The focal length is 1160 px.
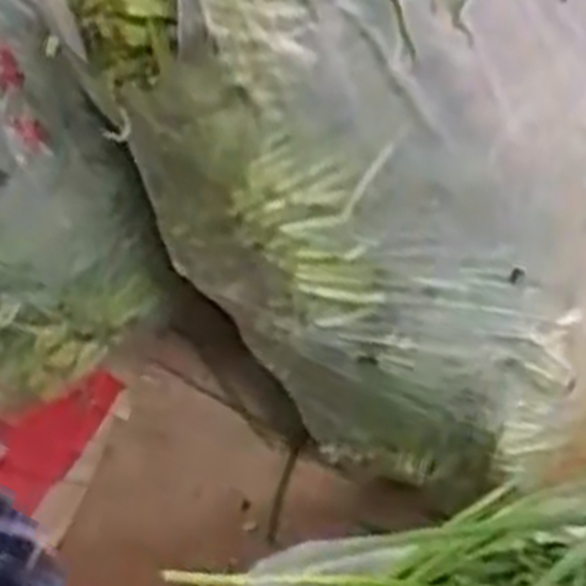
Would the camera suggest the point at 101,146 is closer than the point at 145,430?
Yes

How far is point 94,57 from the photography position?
2.898ft

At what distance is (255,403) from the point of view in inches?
45.82

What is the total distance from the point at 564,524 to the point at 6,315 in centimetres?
48.8

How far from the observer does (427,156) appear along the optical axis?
88.6 cm

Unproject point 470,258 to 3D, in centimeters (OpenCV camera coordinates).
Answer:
(14.2, -2.7, 92.6)

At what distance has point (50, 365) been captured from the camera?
1025 millimetres

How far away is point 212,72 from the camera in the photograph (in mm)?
809

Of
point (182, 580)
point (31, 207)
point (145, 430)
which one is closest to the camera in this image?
point (182, 580)

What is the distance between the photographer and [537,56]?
965 mm

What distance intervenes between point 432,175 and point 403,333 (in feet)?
0.436

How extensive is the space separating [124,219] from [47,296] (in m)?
0.097

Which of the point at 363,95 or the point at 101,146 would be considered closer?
the point at 363,95

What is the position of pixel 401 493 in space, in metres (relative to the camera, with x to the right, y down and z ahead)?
(0.102, 0.187, 1.084)

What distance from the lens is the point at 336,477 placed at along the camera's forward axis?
112.4 cm

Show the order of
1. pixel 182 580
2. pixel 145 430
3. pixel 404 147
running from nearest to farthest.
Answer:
pixel 182 580
pixel 404 147
pixel 145 430

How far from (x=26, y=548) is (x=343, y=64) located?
570 mm

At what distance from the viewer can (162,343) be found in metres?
1.186

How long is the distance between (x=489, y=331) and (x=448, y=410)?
77mm

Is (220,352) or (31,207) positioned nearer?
(31,207)

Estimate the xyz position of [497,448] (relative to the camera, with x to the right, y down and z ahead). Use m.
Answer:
(0.176, 0.134, 0.994)

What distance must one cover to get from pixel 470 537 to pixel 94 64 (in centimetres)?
44.9

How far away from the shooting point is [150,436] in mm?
1156
